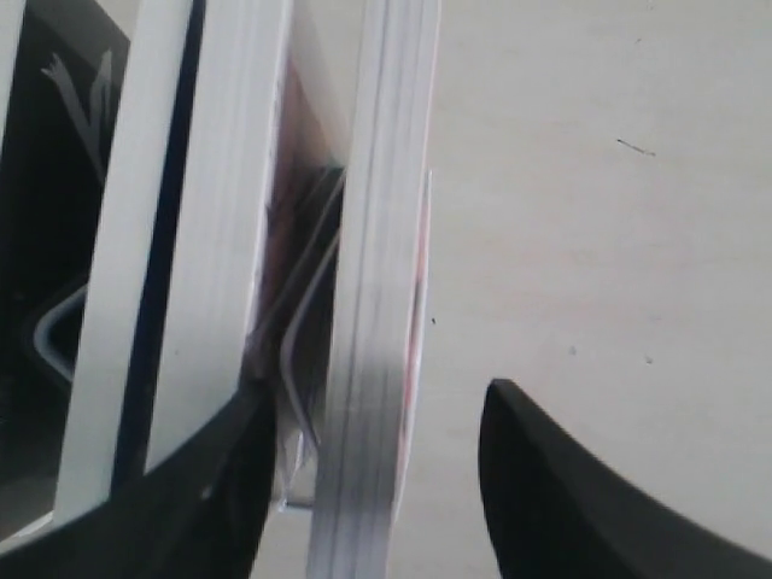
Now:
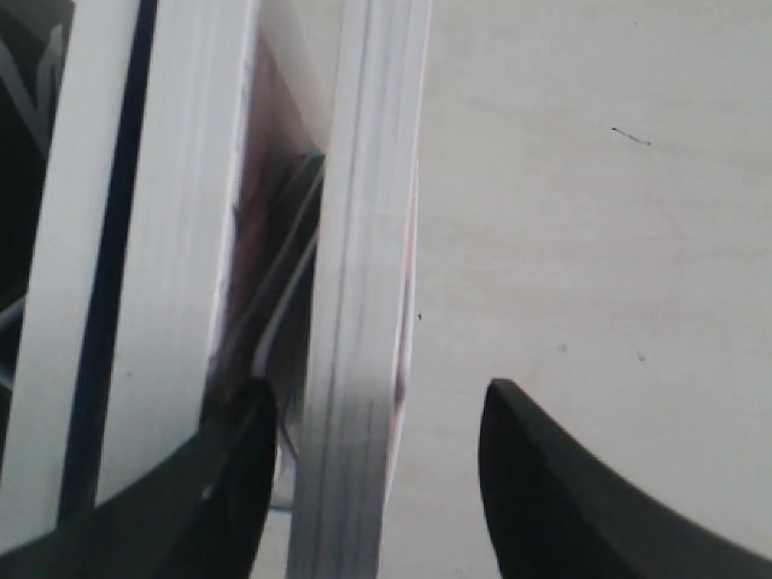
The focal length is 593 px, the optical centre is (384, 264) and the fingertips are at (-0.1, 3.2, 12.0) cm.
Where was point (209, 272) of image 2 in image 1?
[246, 260]
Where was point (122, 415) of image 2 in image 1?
[170, 389]
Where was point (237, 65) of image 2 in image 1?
[271, 80]
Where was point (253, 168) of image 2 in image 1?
[282, 176]
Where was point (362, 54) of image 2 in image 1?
[379, 70]
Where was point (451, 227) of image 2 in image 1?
[463, 235]
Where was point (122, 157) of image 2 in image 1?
[171, 161]
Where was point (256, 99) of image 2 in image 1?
[285, 115]
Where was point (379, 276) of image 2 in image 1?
[393, 267]
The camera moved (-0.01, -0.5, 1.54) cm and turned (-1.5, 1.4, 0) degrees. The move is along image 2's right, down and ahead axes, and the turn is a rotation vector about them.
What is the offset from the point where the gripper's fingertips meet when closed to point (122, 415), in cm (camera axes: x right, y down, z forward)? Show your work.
Same point in image 1: (170, 389)
Lens distortion: small
With the camera's turn undone = (170, 389) rotated by (1.5, -1.4, 0) degrees = (155, 374)
Disparity in y = 374 - 415 = -41 px
Pixels from centre = 374 - 264 = 110 px
Depth = (focal length · move down - pixels from centre · move ahead) / disparity = (593 · (-0.5) - 110 · 1.54) / (-41) = (-296.5 - 169.4) / (-41) = -465.9 / (-41) = 11.4 cm
Right of the camera = (x - centre x) · depth / focal length = (122 - 384) · 11.4 / 593 = -5.0 cm
Down from the camera = (y - centre y) · depth / focal length = (415 - 264) · 11.4 / 593 = 2.9 cm
Offset = (right, down, depth) - fingertips = (-5.0, 2.9, 11.4) - (-0.1, 3.2, 12.0) = (-4.9, -0.3, -0.6) cm
Between the fingers? maybe
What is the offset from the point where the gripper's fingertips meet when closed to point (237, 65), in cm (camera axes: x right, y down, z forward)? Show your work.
Same point in image 1: (271, 80)
Lens distortion: small
With the camera's turn undone = (271, 80) rotated by (1.5, -1.4, 0) degrees = (255, 62)
Disparity in x = 255 - 237 = 18 px
Pixels from centre = 255 - 384 = -129 px
Depth = (focal length · move right - pixels from centre · move ahead) / disparity = (593 · (-0.01) - (-129) · 1.54) / 18 = (-5.93 - (-198.66)) / 18 = 192.73 / 18 = 10.7 cm
Right of the camera = (x - centre x) · depth / focal length = (237 - 384) · 10.7 / 593 = -2.7 cm
Down from the camera = (y - centre y) · depth / focal length = (65 - 264) · 10.7 / 593 = -3.6 cm
Offset = (right, down, depth) - fingertips = (-2.7, -3.6, 10.7) - (-0.1, 3.2, 12.0) = (-2.6, -6.8, -1.3) cm
Between the fingers? no
